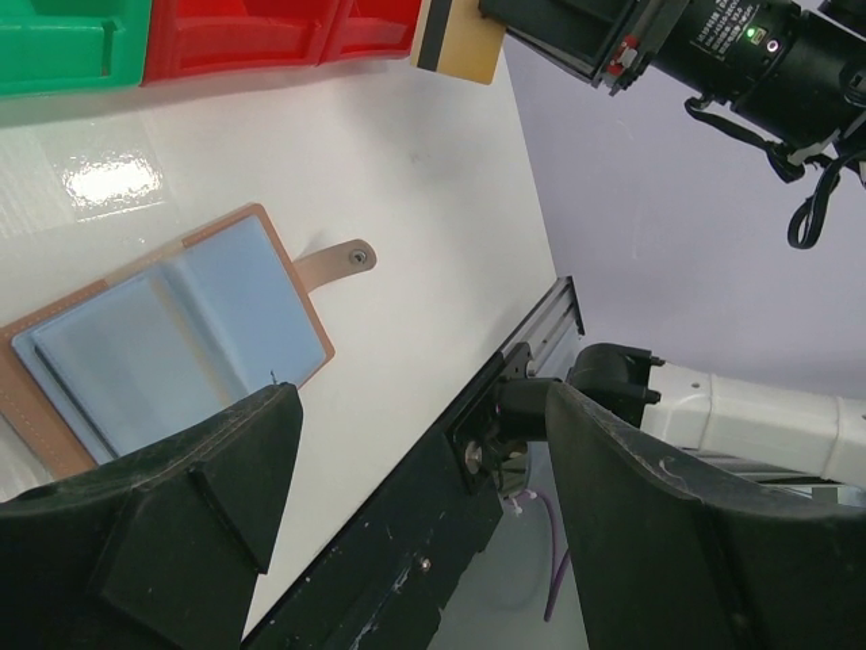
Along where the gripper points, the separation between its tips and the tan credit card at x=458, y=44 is 24.9 centimeters.
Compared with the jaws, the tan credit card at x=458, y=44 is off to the right.
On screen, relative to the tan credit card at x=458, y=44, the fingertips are lower.
